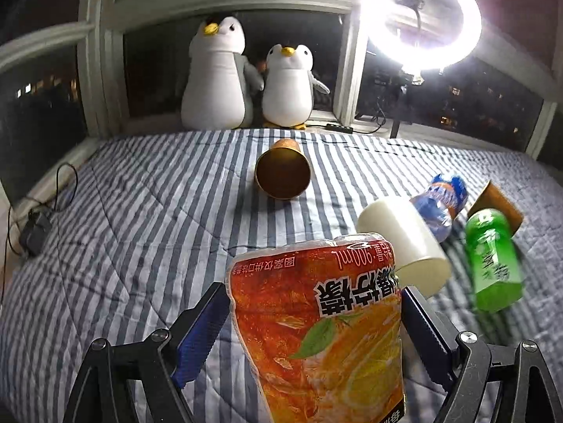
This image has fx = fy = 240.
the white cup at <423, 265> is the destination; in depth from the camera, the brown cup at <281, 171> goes closer
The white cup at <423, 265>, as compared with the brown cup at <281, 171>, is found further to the right in the image.
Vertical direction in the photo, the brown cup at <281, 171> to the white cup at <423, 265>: down.
